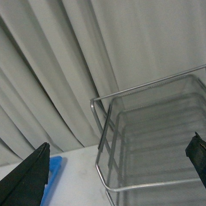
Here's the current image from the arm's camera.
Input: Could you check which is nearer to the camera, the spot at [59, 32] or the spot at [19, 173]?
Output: The spot at [19, 173]
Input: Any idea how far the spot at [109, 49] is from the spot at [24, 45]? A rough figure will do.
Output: About 25 cm
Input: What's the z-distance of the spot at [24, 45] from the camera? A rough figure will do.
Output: About 50 cm
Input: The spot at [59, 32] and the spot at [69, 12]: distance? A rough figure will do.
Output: About 6 cm
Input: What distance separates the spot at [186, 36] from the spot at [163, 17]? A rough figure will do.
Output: About 8 cm
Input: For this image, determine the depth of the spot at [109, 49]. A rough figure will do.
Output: About 49 cm
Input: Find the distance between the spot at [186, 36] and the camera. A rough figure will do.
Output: About 45 cm
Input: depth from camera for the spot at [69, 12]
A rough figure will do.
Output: About 44 cm
